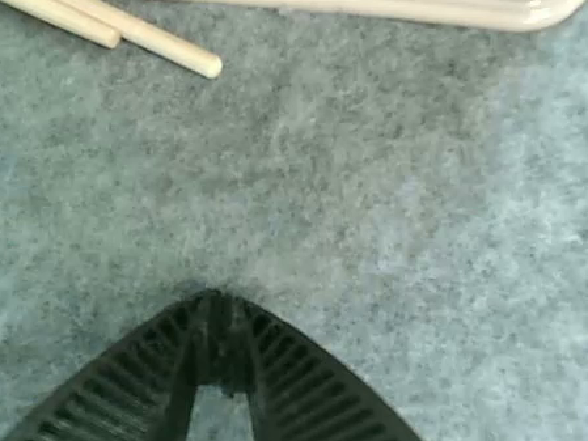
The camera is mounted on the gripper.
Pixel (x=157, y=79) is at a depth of 157 mm.
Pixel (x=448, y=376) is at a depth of 147 mm.
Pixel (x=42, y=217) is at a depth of 153 mm.
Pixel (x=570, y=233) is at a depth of 151 mm.
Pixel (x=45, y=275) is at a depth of 151 mm.
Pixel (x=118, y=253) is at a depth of 152 mm.
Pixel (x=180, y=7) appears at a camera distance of 159 mm.
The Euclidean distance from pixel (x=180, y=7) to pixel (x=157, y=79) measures 21 mm.
